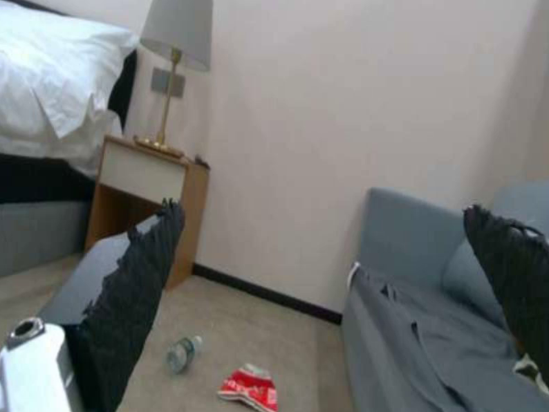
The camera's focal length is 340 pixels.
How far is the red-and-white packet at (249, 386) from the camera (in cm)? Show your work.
Real span ≈ 14.9 cm
Edges: (227, 378), (276, 396)
Span in the image = √((276 − 227)² + (396 − 378)²) = 52 px
Distance = focal length × real span / span in the image = 340 × 14.9 / 52 = 97.4 cm
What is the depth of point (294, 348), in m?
1.379
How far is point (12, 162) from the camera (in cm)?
114.1
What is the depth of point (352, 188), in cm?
179.0
